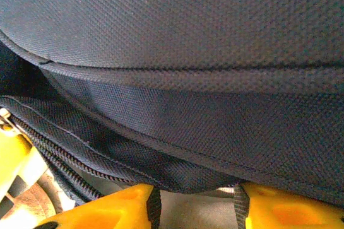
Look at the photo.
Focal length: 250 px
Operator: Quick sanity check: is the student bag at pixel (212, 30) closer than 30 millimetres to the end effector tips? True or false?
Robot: false
